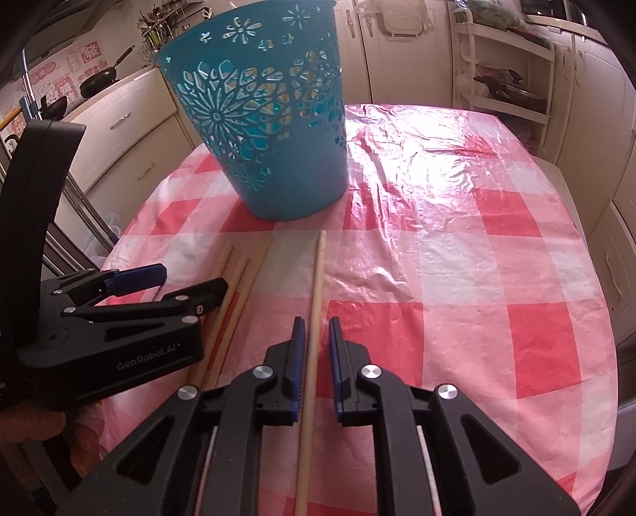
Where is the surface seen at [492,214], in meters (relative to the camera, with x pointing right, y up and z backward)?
(0.138, 0.041, -0.154)

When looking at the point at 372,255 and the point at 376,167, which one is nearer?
the point at 372,255

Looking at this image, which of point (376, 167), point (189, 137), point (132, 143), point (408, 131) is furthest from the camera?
point (189, 137)

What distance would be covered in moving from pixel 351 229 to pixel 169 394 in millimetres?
171

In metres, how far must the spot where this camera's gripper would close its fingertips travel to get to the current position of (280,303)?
0.034

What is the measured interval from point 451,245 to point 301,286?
10.4cm

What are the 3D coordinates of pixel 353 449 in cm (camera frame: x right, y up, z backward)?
(1.7, -8.5, -8.9)

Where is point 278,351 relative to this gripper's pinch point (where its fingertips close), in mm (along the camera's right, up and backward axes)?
(-17, 3, 37)

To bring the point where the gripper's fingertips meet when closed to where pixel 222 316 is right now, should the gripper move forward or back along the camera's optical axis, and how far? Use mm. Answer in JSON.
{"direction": "forward", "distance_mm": 20}

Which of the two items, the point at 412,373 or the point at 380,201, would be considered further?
the point at 380,201

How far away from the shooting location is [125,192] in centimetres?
89.4

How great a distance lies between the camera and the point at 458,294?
0.412ft

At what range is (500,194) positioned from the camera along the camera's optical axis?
164 mm

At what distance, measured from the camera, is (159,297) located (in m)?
0.172

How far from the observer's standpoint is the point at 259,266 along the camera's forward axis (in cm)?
17.0

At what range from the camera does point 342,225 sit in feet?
0.583

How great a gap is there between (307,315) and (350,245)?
0.057 meters

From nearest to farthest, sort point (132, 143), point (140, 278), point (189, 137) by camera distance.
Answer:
point (140, 278), point (132, 143), point (189, 137)

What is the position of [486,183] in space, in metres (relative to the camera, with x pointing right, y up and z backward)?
(0.154, 0.075, -0.175)

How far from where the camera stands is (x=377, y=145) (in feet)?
0.784

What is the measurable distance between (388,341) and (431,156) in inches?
7.67

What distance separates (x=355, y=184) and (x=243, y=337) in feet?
0.501

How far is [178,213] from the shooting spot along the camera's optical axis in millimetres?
242

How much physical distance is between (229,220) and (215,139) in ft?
0.291

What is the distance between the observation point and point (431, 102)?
809 mm

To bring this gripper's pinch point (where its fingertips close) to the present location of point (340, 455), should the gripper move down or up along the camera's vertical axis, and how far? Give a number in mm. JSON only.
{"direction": "down", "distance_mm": 52}
